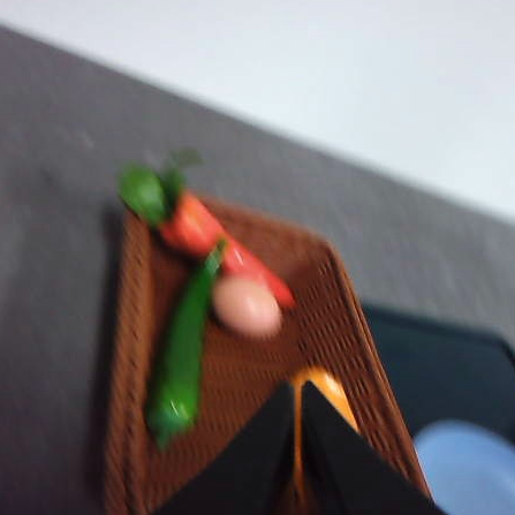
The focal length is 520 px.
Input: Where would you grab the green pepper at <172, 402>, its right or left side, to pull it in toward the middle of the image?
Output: right
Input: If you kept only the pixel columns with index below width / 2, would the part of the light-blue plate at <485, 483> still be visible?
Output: no
